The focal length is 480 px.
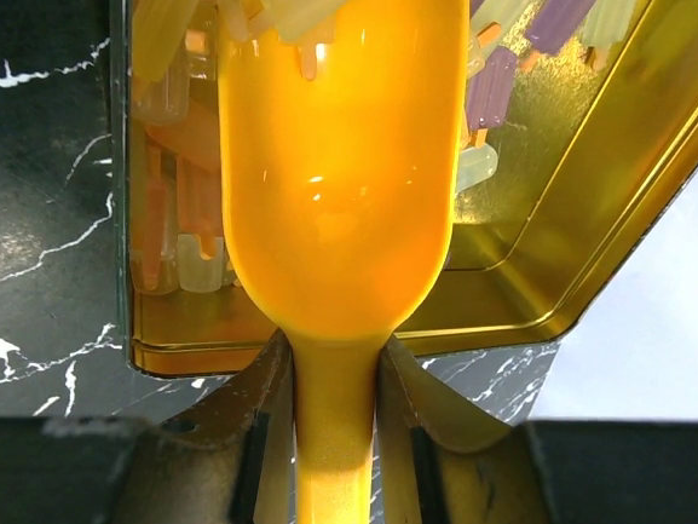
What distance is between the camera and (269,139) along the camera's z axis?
10.9cm

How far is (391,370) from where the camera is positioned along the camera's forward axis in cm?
10.5

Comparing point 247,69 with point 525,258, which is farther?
point 525,258

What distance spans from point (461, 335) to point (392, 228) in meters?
0.098

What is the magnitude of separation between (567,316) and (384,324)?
0.125m

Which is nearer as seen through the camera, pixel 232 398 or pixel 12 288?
pixel 232 398

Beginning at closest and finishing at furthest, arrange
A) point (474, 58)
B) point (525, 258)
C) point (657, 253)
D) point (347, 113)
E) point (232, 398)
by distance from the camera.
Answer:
point (232, 398)
point (347, 113)
point (474, 58)
point (525, 258)
point (657, 253)

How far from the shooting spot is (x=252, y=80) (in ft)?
0.352

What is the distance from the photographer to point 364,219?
112 mm

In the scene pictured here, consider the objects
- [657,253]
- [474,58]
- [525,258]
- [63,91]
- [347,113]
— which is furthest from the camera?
[657,253]

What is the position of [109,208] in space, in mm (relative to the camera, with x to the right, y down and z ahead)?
(-80, -18, 156)

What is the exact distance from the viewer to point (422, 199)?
0.371 feet

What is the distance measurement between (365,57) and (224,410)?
8.2 centimetres

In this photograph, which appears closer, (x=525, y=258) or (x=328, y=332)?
(x=328, y=332)

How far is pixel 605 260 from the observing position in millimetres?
189

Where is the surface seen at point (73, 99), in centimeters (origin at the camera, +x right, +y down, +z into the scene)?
(-7.9, -4.6, 13.4)

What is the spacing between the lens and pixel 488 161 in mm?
184

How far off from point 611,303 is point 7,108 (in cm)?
57.6

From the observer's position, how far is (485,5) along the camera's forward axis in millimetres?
145

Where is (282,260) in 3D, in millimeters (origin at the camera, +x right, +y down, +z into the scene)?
(-16, 0, 111)

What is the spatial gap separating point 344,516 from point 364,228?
72mm

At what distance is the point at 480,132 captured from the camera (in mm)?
177

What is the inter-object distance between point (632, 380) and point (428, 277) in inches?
22.08
